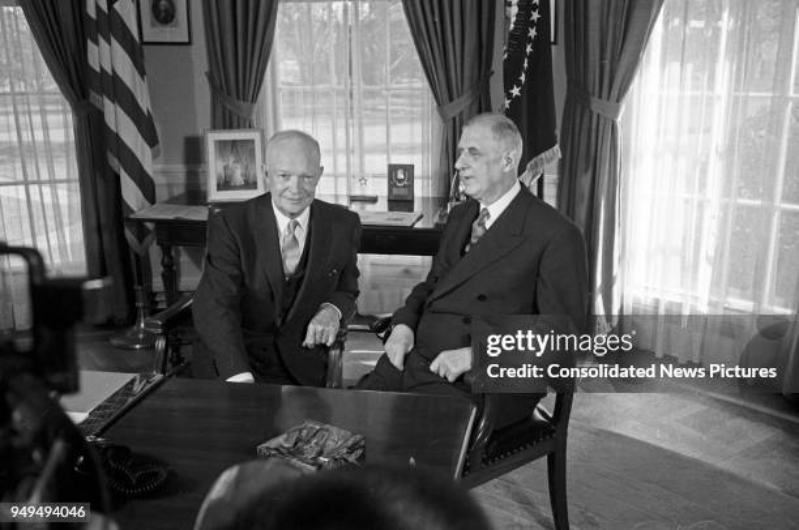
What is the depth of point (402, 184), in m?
4.469
